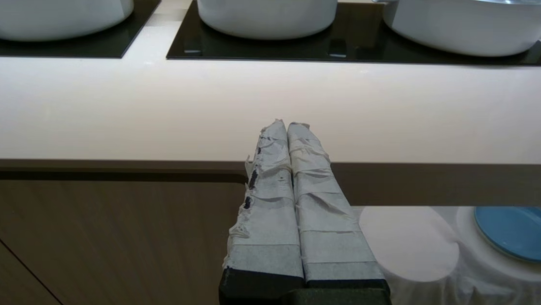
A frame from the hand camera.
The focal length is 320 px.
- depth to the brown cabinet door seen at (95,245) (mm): 498
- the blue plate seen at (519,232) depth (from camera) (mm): 827
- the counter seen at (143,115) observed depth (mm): 454
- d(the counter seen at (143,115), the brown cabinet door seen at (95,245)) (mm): 230
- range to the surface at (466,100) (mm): 524
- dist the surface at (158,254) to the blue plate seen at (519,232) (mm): 879
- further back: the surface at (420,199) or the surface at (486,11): surface at (486,11)
